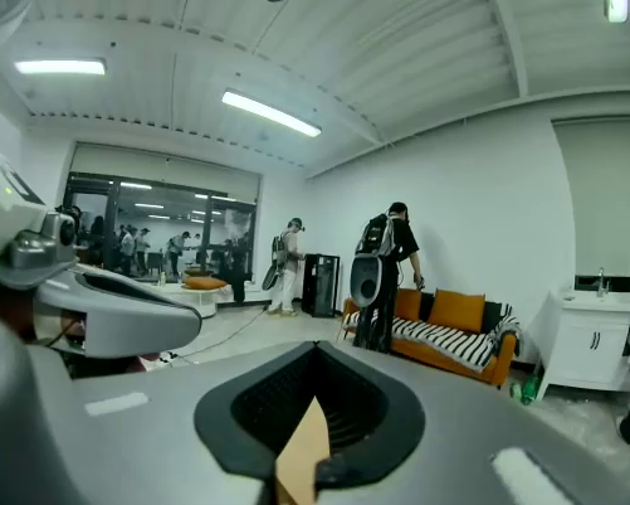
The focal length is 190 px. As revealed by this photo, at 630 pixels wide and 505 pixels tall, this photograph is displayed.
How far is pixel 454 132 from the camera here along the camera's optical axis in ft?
5.66

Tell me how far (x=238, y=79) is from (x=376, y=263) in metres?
2.46

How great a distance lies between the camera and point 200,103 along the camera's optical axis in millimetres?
1951

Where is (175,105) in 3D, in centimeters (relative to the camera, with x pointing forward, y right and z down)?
(189.4, -196.1, -204.8)

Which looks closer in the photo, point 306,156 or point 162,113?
point 162,113

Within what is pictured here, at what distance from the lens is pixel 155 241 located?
283.3cm

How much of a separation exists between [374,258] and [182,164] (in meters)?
3.64

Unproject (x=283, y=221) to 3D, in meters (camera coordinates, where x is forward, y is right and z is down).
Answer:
(3.848, -0.648, -0.647)

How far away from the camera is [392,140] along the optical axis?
7.431 feet

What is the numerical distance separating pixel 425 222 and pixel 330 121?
1.88 meters

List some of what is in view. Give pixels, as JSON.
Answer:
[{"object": "white cabinet", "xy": [594, 363]}]

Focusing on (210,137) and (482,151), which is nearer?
(482,151)

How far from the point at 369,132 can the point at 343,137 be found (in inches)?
22.01

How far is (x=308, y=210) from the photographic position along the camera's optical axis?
3.93m

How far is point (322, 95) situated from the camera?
1.80 meters

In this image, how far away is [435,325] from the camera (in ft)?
5.47

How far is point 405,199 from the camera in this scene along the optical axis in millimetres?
2286

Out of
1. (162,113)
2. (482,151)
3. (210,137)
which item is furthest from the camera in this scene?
(210,137)
